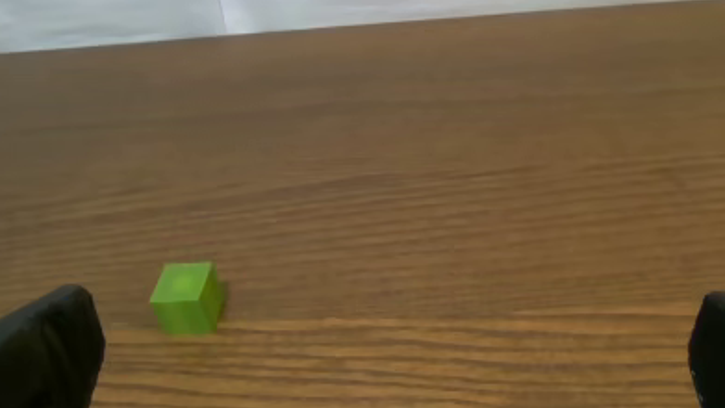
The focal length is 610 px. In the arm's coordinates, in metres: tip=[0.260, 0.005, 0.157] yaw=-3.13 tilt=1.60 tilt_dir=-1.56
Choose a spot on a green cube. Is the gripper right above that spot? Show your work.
Green cube: pixel (188, 297)
Where the gripper would land: below the image
Offset right in the image ≈ -0.129 m
Offset up in the image ≈ 0.139 m
Image right, in the arm's axes = (cos(yaw), sin(yaw)) = (cos(-3.13), sin(-3.13)) = (-1.000, -0.012)
Image up, in the arm's axes = (-sin(yaw), cos(yaw)) = (0.012, -1.000)
Move = offset right × image right + offset up × image up = -0.129 × (-1.000, -0.012) + 0.139 × (0.012, -1.000) = (0.131, -0.137) m
Target = tip + move = (0.260, 0.005) + (0.131, -0.137) = (0.391, -0.132) m
Length of the move = √(0.131² + (-0.137)²) = 0.190 m
Lined up (within 0.02 m)? 0.190 ≥ 0.02, so no
